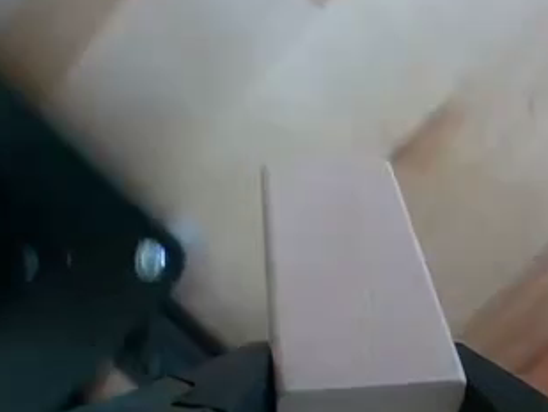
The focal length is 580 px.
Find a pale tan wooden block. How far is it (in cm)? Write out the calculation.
Location: (367, 363)
Edge pixels: (272, 325), (442, 315)
Size in pixels = sqrt((442 - 272)^2 + (325 - 315)^2) = 170 px
Physical size ≈ 2.8 cm
Distance from the camera = focal length * physical size / size in pixels = 580 * 2.8 / 170 = 9.6 cm
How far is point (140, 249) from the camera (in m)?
0.172
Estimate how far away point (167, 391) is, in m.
0.077
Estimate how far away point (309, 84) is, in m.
0.177
